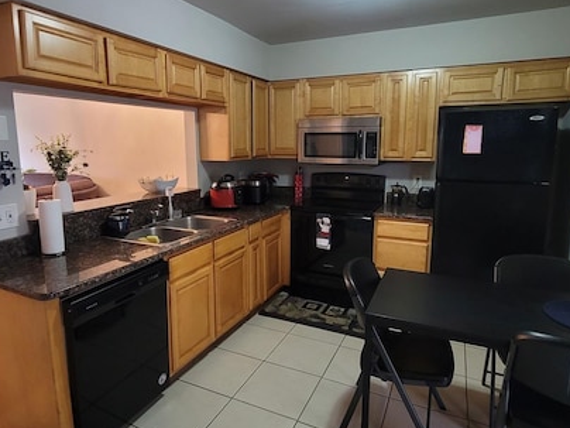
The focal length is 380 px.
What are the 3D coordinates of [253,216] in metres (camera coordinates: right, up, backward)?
(-0.27, -0.02, -3.12)

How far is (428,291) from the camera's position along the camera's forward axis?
1.88m

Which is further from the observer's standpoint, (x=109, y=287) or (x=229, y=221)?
(x=229, y=221)

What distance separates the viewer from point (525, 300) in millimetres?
1793

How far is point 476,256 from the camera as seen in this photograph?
2.91 metres

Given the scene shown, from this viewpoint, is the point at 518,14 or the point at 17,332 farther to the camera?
the point at 518,14

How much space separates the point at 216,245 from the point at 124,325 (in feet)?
2.90

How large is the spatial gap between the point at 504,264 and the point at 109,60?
2.49 metres

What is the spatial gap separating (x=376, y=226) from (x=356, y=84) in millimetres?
1307

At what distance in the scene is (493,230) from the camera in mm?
2844

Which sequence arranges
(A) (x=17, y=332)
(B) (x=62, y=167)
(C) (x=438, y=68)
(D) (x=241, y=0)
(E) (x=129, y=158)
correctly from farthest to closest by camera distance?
(E) (x=129, y=158), (C) (x=438, y=68), (D) (x=241, y=0), (B) (x=62, y=167), (A) (x=17, y=332)

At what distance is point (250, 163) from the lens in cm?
412

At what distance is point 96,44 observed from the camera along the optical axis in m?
1.99

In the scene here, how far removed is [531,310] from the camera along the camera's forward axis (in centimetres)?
169

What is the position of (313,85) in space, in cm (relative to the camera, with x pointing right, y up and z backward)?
(27, 123, -359)

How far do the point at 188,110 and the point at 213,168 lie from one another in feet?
2.01

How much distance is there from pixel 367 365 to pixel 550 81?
2.63m

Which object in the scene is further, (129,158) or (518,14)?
(129,158)

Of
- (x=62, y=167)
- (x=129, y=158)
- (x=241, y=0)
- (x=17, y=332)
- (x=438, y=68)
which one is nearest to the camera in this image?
(x=17, y=332)

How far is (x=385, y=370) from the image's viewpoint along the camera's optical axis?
1775 mm

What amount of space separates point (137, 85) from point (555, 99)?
3.04 meters

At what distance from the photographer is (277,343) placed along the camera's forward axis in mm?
2867

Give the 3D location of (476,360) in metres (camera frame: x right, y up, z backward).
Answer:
(1.32, -1.01, -2.70)
